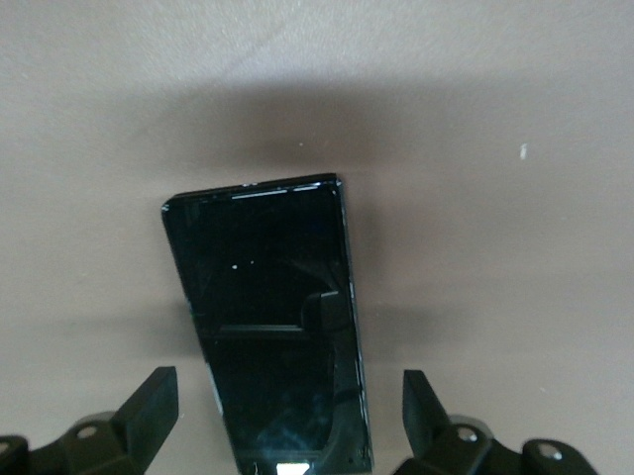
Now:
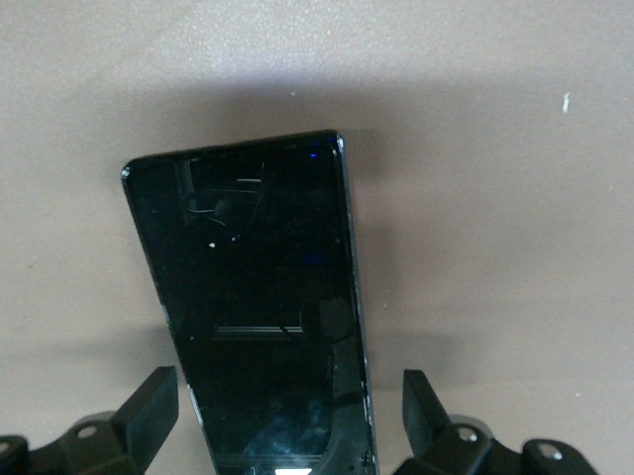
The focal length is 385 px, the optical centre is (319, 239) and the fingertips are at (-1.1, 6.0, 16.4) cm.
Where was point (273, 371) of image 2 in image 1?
[283, 369]
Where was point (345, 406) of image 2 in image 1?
[344, 401]
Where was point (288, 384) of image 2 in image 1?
[295, 380]
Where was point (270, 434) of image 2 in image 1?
[281, 423]
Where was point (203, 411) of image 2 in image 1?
[223, 401]
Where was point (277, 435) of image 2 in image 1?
[287, 423]
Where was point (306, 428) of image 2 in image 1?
[311, 418]
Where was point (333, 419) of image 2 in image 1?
[334, 411]
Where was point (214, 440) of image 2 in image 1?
[232, 429]
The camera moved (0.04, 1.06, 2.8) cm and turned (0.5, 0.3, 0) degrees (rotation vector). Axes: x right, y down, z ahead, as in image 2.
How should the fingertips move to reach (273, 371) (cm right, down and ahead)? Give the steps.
In image 1: (283, 369)
Lens distortion: small
Without the rotation = (283, 369) rotated by (-0.5, -0.3, 0) degrees = (281, 373)
Parallax in x = 281 - 273 = 8 px, too small to triangulate
Estimated depth: about 14.8 cm
Right of the camera = (x - centre x) * depth / focal length = (273 - 319) * 14.8 / 385 = -1.8 cm
Down from the camera = (y - centre y) * depth / focal length = (371 - 239) * 14.8 / 385 = 5.1 cm
Offset = (right, down, depth) - fingertips = (-1.8, 5.1, 14.8) - (-1.1, 6.0, 16.4) = (-0.7, -0.9, -1.6) cm
Is that point where the fingertips would close? maybe
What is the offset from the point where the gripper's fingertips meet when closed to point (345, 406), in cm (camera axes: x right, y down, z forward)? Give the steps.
In image 1: (344, 401)
Lens distortion: small
Without the rotation = (344, 401) rotated by (-0.5, -0.3, 0) degrees = (342, 405)
Parallax in x = 342 - 345 = -3 px, too small to triangulate
Estimated depth: about 15.4 cm
Right of the camera = (x - centre x) * depth / focal length = (345 - 319) * 15.4 / 385 = 1.0 cm
Down from the camera = (y - centre y) * depth / focal length = (406 - 239) * 15.4 / 385 = 6.7 cm
Offset = (right, down, depth) - fingertips = (1.0, 6.7, 15.4) - (-1.1, 6.0, 16.4) = (2.1, 0.7, -1.0) cm
Is that point where the fingertips would close? maybe
